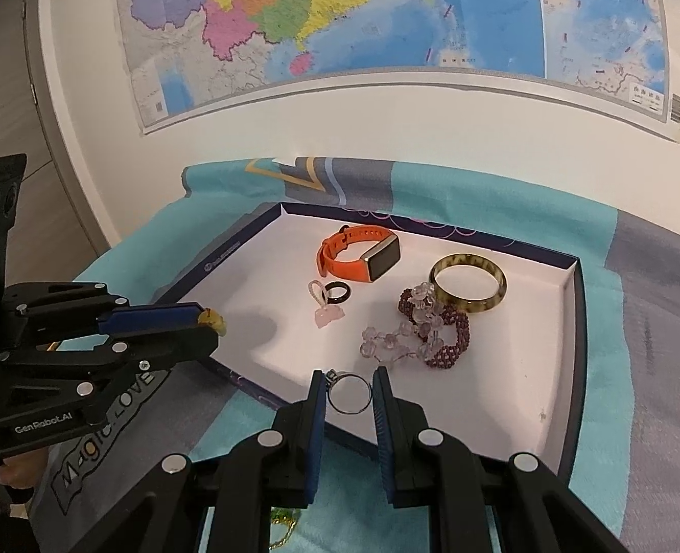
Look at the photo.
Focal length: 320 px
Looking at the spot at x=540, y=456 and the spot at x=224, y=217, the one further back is the spot at x=224, y=217.
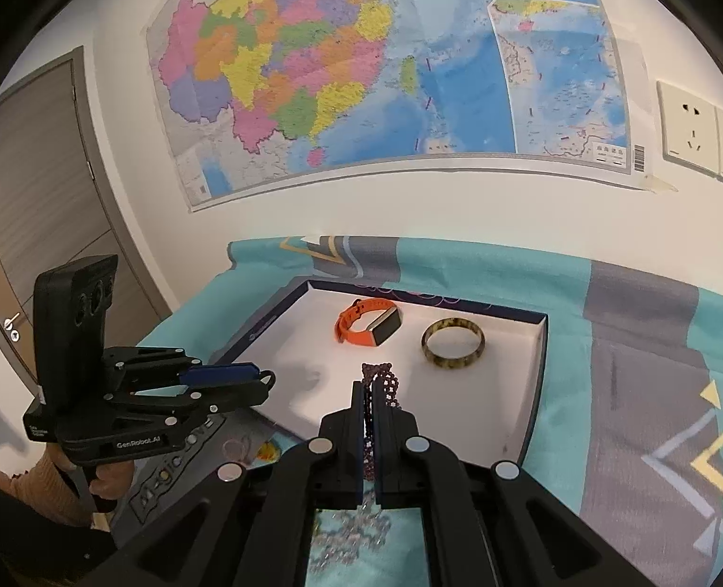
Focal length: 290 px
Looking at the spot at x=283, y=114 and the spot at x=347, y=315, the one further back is the spot at x=283, y=114.
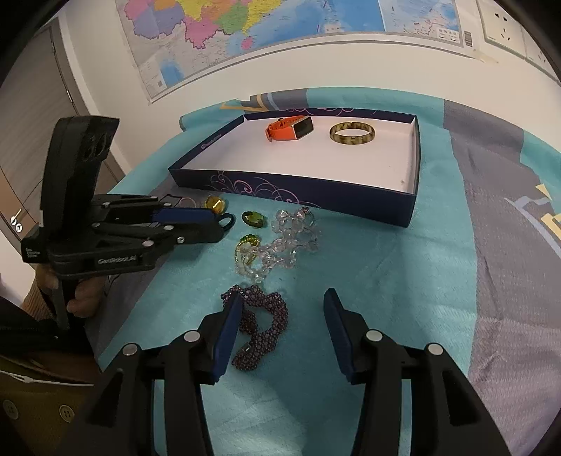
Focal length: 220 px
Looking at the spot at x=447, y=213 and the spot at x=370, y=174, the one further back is the spot at x=370, y=174.
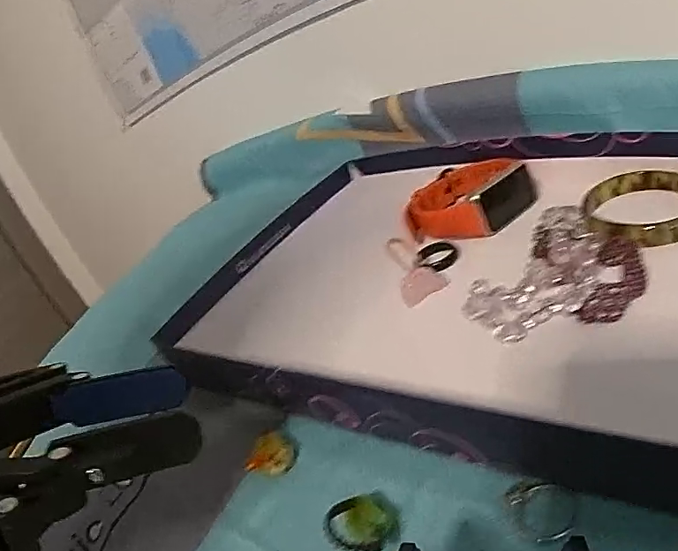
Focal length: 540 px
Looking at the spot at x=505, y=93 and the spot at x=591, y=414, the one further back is the spot at x=505, y=93.
